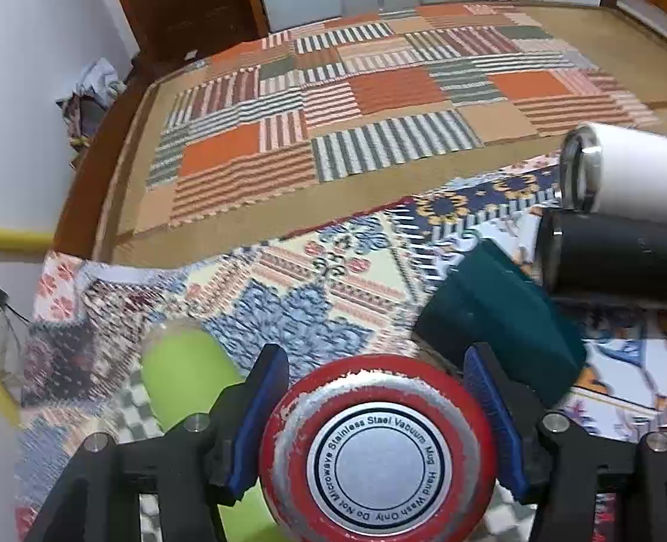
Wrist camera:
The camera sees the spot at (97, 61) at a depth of one hundred thirty-four centimetres.
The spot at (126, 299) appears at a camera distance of forty-three centimetres.
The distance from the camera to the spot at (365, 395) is eight centimetres.
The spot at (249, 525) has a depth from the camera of fourteen centimetres.
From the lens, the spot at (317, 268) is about twenty-eight centimetres away.
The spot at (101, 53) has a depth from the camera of one hundred sixty-five centimetres.
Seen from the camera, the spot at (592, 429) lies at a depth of seventeen centimetres.
